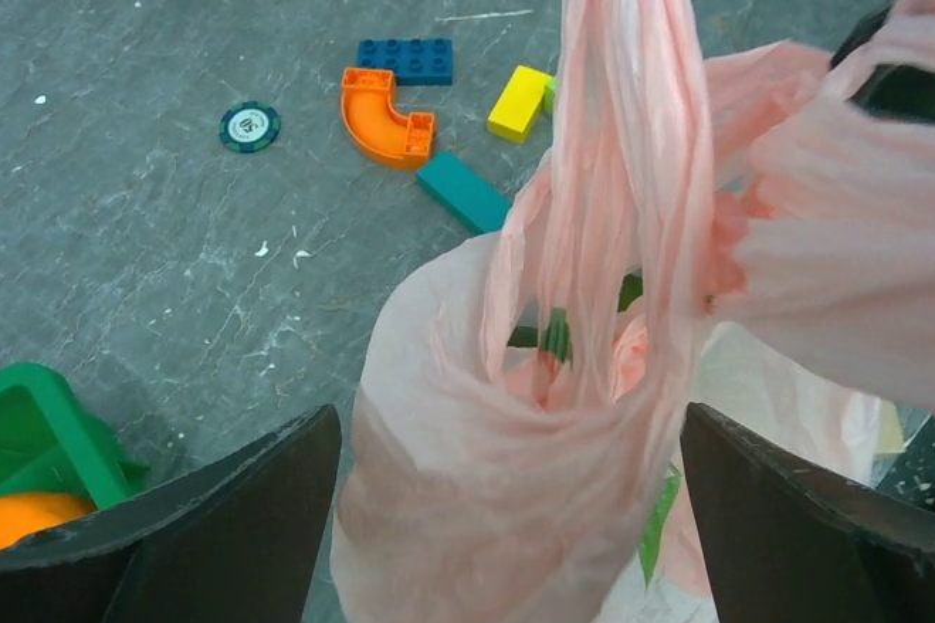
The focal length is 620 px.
Q: which way would the poker chip at pixel (250, 124) have to go, left or right, to be in the middle of the frame horizontally?
A: right
Q: to line up with the blue brick at pixel (417, 57), should the gripper go left or right?
A: left
Q: Direction check: does moving the bag at pixel (518, 561) to the poker chip at pixel (250, 124) mean going left or right in the image?
A: left
